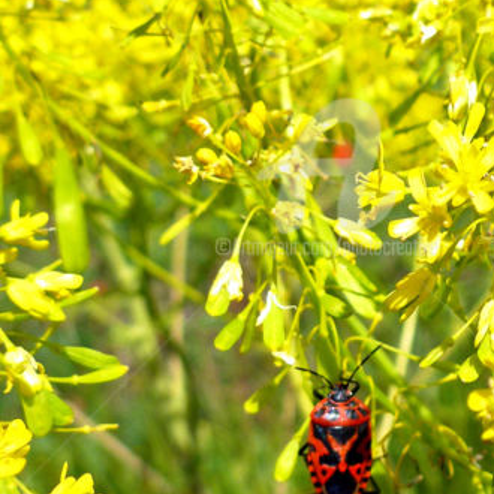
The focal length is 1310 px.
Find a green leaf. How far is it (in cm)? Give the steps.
Pixel: (69, 214)
Opposite edges: (60, 147), (77, 271)
Size in the image = sqrt((77 - 60)**2 + (271 - 147)**2) = 125 px
Actual size ~ 1.1 cm
Distance from the camera = focal length * actual size / size in the image = 1310 * 1.1 / 125 = 11.5 cm
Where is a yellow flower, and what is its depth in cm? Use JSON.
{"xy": [467, 162], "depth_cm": 8.8}
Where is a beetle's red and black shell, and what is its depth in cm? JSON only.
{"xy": [339, 446], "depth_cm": 9.7}
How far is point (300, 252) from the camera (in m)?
0.10
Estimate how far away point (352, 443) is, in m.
0.10
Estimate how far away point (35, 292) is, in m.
0.09
